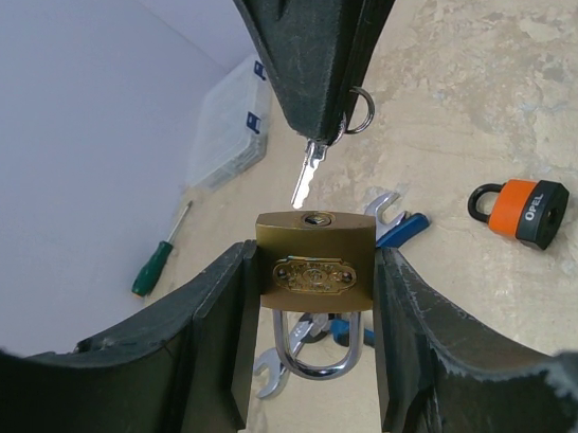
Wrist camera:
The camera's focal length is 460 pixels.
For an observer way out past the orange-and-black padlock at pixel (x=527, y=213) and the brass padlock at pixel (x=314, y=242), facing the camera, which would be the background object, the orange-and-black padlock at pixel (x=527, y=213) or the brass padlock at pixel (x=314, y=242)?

The brass padlock.

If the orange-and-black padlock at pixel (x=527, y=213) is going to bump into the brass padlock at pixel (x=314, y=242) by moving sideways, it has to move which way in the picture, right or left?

Left.

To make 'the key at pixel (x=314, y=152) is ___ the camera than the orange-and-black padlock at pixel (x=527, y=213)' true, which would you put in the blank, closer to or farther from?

Closer to.

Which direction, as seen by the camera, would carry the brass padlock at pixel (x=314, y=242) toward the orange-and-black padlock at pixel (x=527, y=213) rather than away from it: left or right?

Right.

